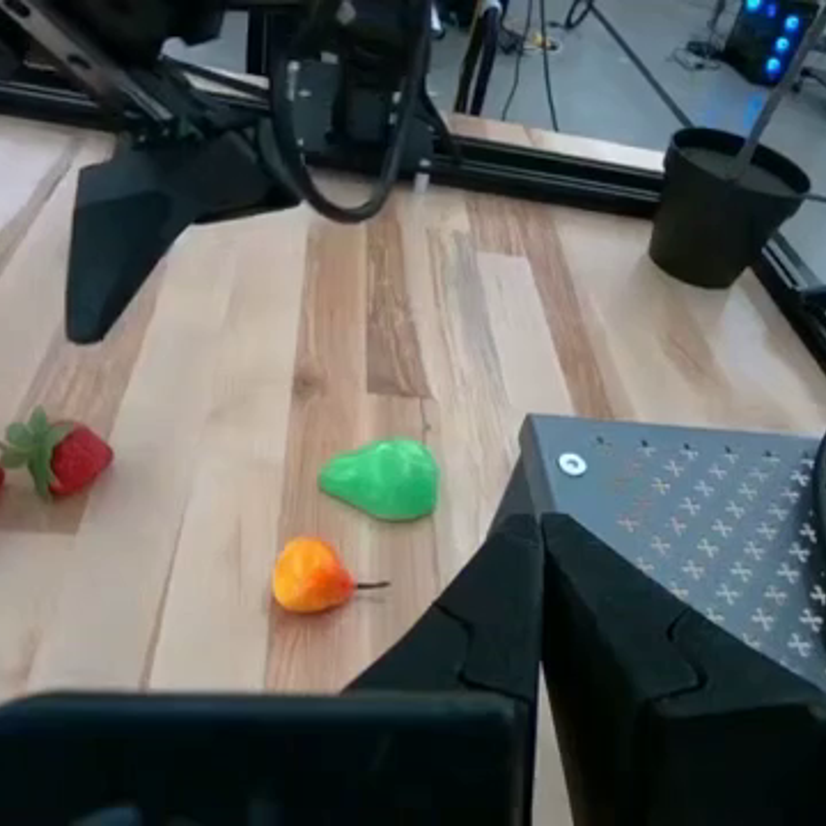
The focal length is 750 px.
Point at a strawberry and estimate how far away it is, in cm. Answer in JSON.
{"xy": [58, 448], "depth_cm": 33.2}
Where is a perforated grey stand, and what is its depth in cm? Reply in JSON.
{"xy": [689, 496], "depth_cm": 23.7}
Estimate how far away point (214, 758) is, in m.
0.04
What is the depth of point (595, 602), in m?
0.07
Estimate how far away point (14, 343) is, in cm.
40.8
